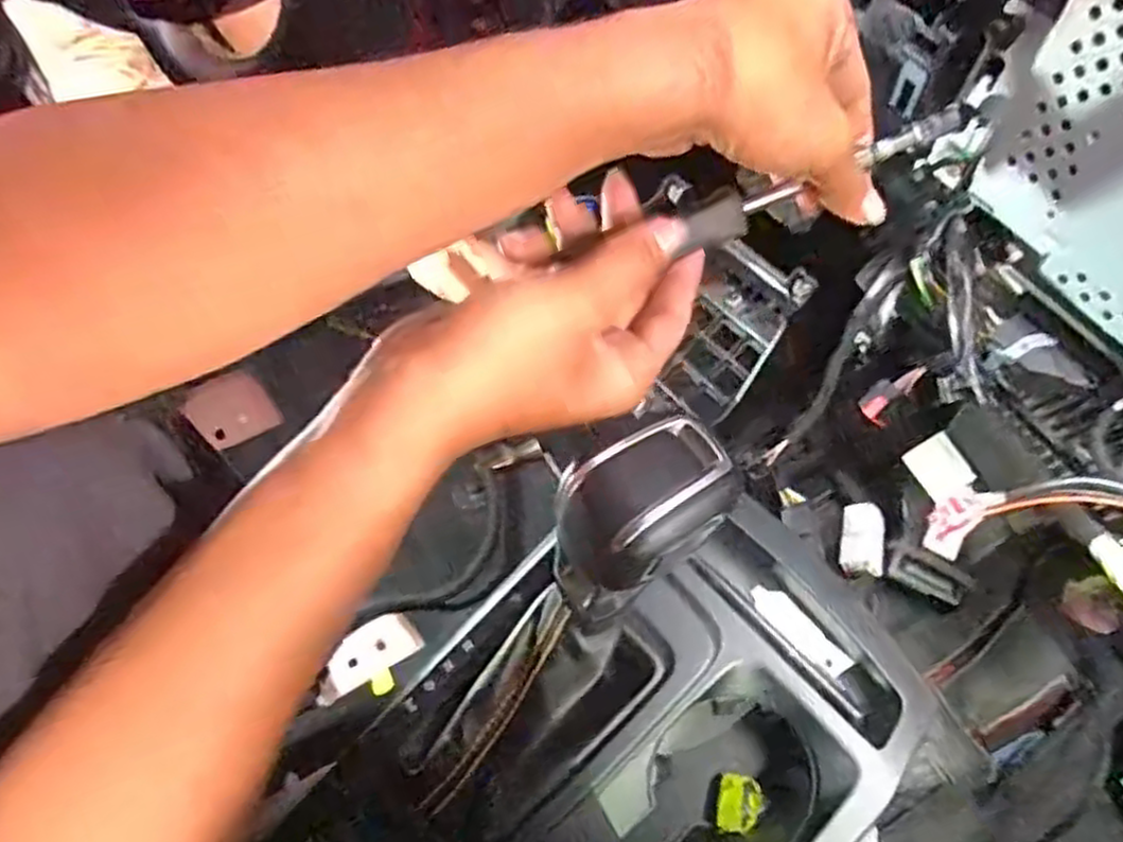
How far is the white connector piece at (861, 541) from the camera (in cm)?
54.2
